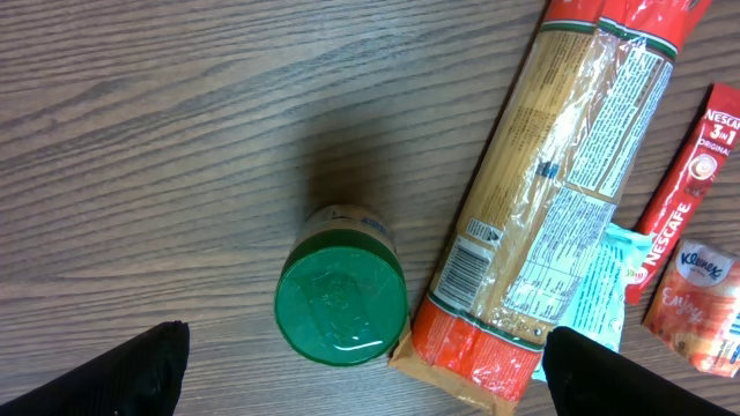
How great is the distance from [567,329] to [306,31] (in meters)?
0.210

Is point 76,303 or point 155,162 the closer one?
point 155,162

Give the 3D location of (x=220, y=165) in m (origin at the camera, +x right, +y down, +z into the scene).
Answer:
(-0.095, -0.027, 0.243)

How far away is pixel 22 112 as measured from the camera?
0.231 m

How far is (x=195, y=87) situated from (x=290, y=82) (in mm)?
59

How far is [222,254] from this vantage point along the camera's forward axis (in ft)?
0.848

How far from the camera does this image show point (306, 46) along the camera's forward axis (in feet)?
0.747

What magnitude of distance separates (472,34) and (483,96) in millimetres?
38

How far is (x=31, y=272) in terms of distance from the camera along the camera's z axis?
257 mm

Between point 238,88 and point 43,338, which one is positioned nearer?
point 238,88

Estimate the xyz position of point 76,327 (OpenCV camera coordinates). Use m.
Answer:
(-0.210, 0.087, 0.269)

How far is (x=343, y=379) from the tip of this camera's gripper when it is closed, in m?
0.217

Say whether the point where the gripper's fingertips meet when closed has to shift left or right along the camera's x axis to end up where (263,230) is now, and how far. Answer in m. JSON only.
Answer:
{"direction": "left", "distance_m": 0.070}

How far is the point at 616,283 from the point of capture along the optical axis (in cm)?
23.8

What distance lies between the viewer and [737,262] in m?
0.225

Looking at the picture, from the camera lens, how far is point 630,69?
18.9cm

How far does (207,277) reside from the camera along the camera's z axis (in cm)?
26.3

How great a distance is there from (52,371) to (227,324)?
138mm

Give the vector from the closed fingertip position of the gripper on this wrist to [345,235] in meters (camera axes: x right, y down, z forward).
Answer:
(-0.010, -0.021, 0.083)

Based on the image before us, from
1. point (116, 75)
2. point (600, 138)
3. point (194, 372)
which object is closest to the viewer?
point (600, 138)

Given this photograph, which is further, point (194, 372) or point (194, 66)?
point (194, 372)

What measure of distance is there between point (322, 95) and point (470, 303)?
160 millimetres

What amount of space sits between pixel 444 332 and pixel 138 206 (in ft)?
0.716

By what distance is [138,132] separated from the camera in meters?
0.236

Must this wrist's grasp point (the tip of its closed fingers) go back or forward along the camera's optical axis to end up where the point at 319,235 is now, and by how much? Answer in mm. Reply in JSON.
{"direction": "forward", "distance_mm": 87}

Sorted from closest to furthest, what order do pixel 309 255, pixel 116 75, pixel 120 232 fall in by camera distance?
1. pixel 309 255
2. pixel 116 75
3. pixel 120 232

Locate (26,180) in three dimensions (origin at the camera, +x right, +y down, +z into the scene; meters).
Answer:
(-0.221, -0.017, 0.241)
